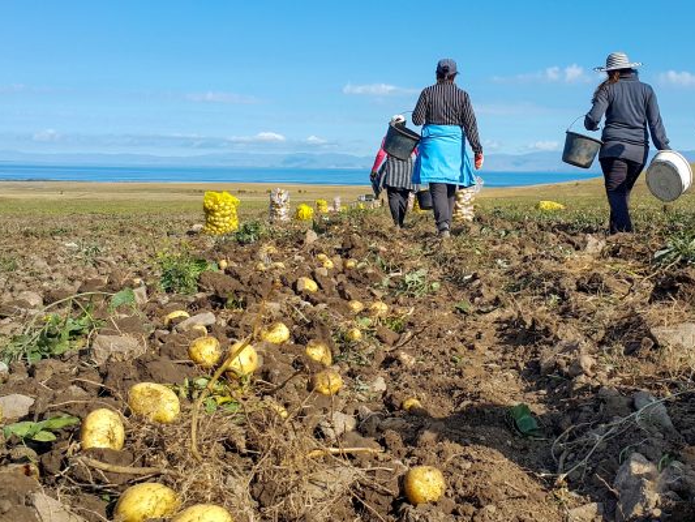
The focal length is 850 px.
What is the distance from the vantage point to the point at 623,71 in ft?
27.7

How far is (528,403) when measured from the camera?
4.18 meters

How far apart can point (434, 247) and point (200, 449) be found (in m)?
5.30

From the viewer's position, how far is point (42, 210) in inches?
850

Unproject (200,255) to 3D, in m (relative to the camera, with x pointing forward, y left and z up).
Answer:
(9.02, 1.53, 0.06)

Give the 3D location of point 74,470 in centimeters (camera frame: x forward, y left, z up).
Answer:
(295, 92, -71)

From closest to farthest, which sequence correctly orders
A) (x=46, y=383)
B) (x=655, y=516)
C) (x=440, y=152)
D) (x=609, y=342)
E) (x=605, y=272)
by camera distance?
1. (x=655, y=516)
2. (x=46, y=383)
3. (x=609, y=342)
4. (x=605, y=272)
5. (x=440, y=152)

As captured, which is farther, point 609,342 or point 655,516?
point 609,342

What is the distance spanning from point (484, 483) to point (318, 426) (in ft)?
2.68

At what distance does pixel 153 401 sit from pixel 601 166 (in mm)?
6315

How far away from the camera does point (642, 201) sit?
19.2 metres

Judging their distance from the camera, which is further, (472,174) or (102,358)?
(472,174)

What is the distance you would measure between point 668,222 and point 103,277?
206 inches

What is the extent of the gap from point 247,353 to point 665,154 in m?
5.62

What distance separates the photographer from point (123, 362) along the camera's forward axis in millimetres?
3970

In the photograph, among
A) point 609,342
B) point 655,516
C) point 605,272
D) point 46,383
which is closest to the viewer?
point 655,516

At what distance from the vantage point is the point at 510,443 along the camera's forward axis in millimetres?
3638

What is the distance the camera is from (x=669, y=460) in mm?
3235

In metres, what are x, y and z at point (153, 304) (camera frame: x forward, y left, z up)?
(5.90, 1.32, -0.30)

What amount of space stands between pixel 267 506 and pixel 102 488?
567mm

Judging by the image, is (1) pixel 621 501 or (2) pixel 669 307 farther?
(2) pixel 669 307

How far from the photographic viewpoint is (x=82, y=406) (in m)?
3.43

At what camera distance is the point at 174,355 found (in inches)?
169
